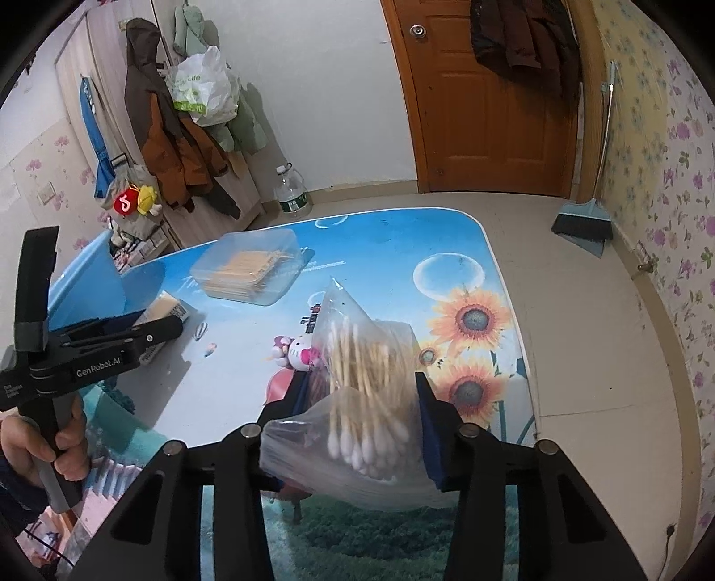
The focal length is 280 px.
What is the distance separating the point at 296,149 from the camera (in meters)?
1.326

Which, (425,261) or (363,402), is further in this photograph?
(425,261)

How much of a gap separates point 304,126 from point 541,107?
4.029ft

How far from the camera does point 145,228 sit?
82.6 centimetres

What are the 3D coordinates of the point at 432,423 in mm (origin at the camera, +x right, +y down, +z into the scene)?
(23, 35, 76)

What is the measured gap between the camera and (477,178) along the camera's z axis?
4.059 ft

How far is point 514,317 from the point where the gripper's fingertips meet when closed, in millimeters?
98

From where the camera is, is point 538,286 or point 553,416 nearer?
point 553,416

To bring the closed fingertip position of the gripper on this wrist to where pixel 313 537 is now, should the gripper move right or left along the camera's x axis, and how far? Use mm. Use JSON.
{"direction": "left", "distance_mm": 21}

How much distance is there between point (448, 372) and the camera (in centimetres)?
13.3

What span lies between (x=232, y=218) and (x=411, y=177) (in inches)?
39.98

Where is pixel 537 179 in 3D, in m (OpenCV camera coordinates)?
(0.965, -0.687, 1.123)

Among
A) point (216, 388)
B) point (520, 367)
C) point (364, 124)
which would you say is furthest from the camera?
point (364, 124)

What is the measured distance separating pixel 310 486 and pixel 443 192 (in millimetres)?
1535

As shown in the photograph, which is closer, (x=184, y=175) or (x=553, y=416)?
(x=553, y=416)

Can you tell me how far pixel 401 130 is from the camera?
3.800 ft

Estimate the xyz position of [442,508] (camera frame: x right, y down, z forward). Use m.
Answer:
(0.035, 0.084, 0.087)

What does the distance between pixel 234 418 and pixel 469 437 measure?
128 mm

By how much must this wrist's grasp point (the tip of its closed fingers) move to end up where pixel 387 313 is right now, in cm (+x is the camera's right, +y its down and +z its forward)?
(1.7, -3.3, 4.0)

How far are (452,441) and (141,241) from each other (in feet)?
4.255

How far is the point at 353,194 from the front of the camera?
1.482 metres

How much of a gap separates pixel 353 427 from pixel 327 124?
1497 mm

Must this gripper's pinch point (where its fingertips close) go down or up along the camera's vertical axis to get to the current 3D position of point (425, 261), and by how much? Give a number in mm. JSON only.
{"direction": "up", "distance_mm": 70}

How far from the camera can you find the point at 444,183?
1.316m

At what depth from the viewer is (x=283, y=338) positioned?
0.484ft

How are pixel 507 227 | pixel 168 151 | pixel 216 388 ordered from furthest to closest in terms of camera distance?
pixel 507 227 → pixel 168 151 → pixel 216 388

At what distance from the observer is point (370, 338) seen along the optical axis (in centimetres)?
12.3
